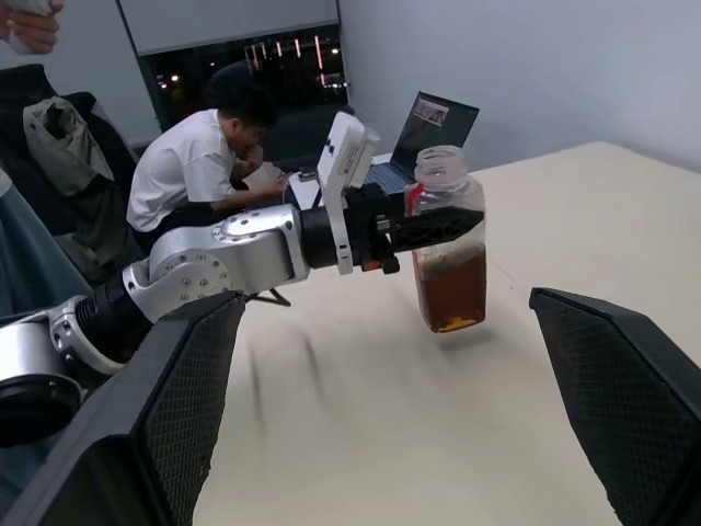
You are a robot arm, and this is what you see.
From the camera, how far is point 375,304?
43.9 centimetres
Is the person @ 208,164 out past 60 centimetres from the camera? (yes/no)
yes
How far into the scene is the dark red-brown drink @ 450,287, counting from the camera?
35.1 centimetres
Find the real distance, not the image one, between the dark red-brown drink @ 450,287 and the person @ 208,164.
89.0 centimetres
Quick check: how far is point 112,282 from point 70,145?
92.3 centimetres
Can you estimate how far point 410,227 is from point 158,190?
98.5 centimetres
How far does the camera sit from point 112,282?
29.2 centimetres
